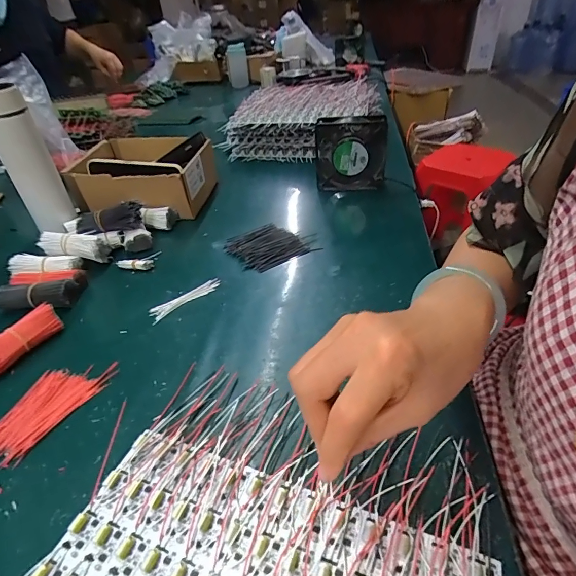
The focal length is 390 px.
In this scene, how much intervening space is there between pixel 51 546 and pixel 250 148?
0.780 m

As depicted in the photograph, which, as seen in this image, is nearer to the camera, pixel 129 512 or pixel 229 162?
pixel 129 512

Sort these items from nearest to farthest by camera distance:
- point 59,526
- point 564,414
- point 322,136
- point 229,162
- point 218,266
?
1. point 564,414
2. point 59,526
3. point 218,266
4. point 322,136
5. point 229,162

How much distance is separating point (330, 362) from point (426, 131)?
1777 millimetres

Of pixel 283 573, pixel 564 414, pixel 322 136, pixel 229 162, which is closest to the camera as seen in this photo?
pixel 564 414

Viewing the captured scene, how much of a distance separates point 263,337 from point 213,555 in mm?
209

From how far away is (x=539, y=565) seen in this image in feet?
0.967

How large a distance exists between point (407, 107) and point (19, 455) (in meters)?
1.912

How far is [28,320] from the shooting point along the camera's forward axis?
1.413 ft

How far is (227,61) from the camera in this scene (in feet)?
4.981

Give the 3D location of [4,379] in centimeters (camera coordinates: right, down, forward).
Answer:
(-30.1, 9.7, 40.9)

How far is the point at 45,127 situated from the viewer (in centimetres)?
73.9

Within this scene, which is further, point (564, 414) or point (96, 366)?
point (96, 366)

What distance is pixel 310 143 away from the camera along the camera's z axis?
84.5cm

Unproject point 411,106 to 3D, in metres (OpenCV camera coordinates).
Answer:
(0.572, -0.842, 1.785)

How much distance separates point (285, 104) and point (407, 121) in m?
1.147

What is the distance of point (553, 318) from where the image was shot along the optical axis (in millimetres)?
230

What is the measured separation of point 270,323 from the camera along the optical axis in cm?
44.8

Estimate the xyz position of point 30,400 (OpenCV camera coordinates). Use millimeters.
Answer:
(-253, 111, 378)

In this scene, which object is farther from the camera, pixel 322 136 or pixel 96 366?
pixel 322 136

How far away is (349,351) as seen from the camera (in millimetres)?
216

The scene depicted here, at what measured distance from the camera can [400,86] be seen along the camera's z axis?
1.749 metres

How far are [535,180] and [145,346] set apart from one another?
16.03 inches
